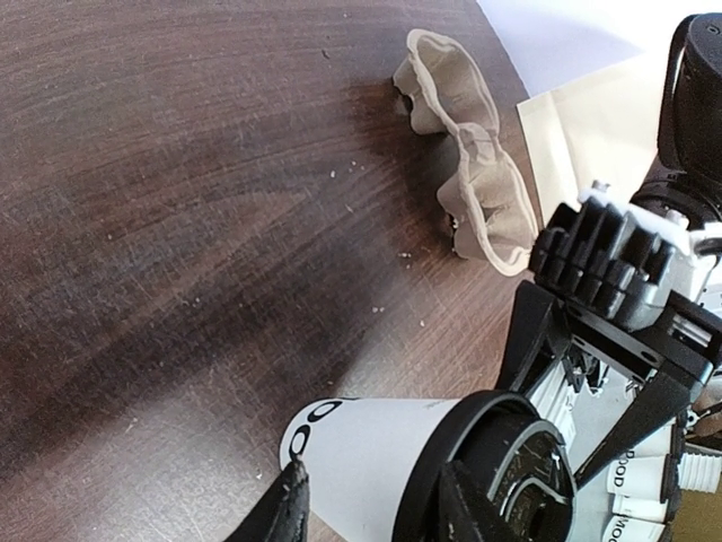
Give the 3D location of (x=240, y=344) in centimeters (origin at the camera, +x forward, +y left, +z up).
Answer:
(18.1, 6.5, -3.1)

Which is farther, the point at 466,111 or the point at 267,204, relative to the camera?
the point at 466,111

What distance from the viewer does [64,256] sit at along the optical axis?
0.426 ft

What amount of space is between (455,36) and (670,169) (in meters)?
0.35

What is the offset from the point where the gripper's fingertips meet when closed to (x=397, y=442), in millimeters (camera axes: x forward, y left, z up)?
(26, -8, 0)

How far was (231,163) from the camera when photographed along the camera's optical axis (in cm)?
19.1

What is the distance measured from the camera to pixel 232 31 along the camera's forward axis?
200 millimetres

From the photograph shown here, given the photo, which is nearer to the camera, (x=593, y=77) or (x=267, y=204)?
(x=267, y=204)

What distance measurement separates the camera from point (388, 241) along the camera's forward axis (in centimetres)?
25.8

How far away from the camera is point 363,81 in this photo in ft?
0.89

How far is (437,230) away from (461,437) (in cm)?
21.2

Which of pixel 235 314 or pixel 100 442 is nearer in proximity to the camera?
pixel 100 442

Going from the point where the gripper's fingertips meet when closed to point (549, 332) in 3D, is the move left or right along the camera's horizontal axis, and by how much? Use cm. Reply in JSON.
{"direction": "right", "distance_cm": 8.1}

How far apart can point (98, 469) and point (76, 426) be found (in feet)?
0.07

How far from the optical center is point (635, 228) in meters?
0.08

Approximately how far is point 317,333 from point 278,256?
4.8 centimetres

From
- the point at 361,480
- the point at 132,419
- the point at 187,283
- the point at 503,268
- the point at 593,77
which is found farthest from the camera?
the point at 593,77

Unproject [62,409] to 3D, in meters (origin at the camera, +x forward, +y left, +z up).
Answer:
(0.119, 0.132, -0.054)

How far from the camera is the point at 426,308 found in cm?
27.3

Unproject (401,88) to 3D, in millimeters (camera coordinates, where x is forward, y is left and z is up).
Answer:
(293, -25, 164)

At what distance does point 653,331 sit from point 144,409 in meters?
0.22

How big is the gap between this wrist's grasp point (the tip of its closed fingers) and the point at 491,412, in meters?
0.05

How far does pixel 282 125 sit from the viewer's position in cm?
21.6

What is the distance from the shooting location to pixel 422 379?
0.850 ft

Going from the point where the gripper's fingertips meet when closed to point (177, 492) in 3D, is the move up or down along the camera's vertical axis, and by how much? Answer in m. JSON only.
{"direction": "down", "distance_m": 0.046}

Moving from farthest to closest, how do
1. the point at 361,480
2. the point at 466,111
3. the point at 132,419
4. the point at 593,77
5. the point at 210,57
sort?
the point at 593,77 → the point at 466,111 → the point at 210,57 → the point at 132,419 → the point at 361,480

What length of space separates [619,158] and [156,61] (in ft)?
1.51
